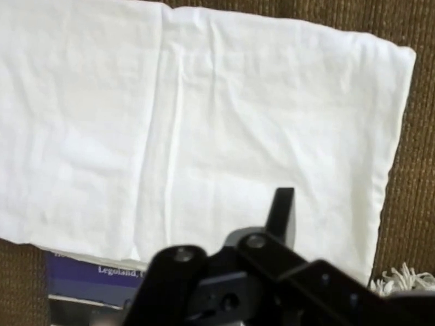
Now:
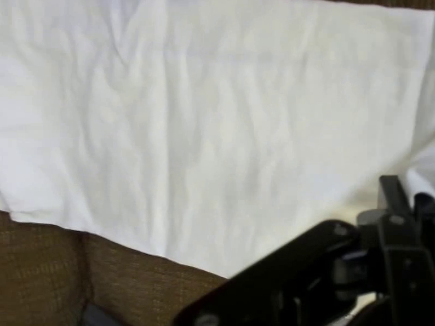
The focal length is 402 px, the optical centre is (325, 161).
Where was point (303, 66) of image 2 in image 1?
[65, 47]
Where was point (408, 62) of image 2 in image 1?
[145, 44]
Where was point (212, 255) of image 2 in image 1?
out of view
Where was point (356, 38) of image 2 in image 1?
[105, 23]
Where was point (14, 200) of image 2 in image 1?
out of view
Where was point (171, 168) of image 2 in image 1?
out of view
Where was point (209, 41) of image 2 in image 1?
out of view
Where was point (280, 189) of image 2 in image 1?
[51, 156]
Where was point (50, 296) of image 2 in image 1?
out of view
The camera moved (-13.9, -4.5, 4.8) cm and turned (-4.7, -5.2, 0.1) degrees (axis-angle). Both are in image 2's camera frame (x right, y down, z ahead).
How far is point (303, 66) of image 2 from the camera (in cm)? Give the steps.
Match in image 1: (65, 47)
Lens distortion: small
With the camera's turn undone = (65, 47) rotated by (4.7, 5.2, -0.1) degrees = (108, 18)
Disparity in x = 108 - 303 = -195 px
Pixels from centre = 108 - 325 = -217 px
Depth = (focal length * move right - pixels from centre * move ahead) / disparity = (402 * (-13.9) - (-217) * 4.8) / (-195) = (-5587.8 - (-1041.6)) / (-195) = -4546.2 / (-195) = 23.3 cm
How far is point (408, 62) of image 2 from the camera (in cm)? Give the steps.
Match in image 1: (145, 44)
Lens distortion: small
With the camera's turn undone = (145, 44) rotated by (4.7, 5.2, -0.1) degrees = (183, 12)
Disparity in x = 183 - 408 = -225 px
Pixels from centre = 183 - 325 = -142 px
Depth = (focal length * move right - pixels from centre * move ahead) / disparity = (402 * (-13.9) - (-142) * 4.8) / (-225) = (-5587.8 - (-681.6)) / (-225) = -4906.2 / (-225) = 21.8 cm
